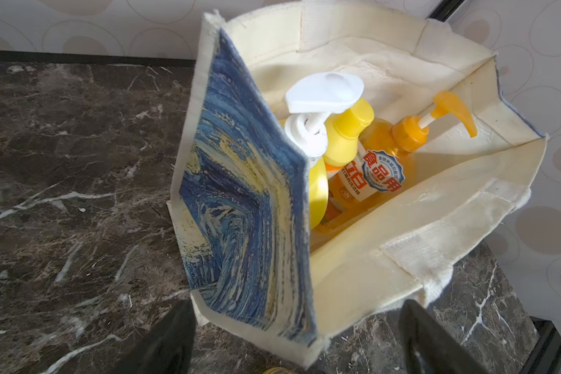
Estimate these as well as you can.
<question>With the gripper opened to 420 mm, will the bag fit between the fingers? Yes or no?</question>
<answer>yes</answer>
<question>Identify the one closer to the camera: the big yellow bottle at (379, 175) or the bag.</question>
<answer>the bag</answer>
